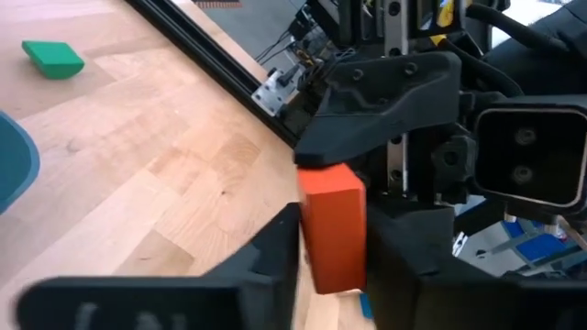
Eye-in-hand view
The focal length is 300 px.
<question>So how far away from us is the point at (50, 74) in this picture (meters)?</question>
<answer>around 0.285m</answer>
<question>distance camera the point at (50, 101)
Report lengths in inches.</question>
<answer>around 10.9in</answer>
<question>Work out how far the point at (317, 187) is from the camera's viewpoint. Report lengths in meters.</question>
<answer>around 0.084m</answer>
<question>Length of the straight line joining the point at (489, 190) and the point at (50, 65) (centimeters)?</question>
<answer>around 37.1cm</answer>
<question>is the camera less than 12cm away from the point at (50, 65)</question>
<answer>no</answer>
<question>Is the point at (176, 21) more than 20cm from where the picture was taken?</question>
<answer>yes</answer>
